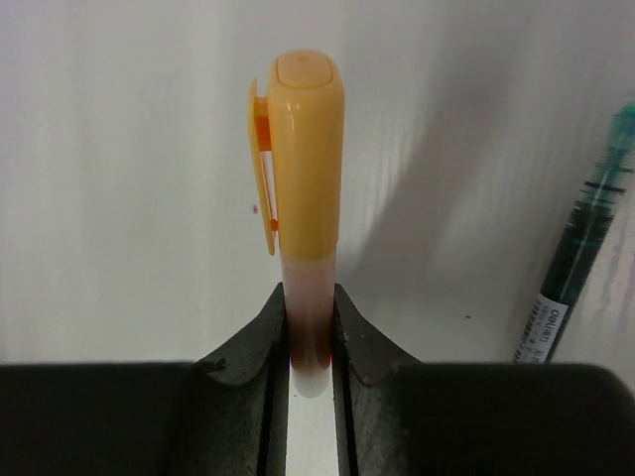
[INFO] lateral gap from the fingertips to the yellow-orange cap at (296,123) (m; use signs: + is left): +0.002
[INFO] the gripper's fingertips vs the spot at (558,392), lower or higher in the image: higher
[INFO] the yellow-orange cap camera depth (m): 0.072
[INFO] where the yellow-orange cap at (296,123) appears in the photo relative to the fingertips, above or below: above
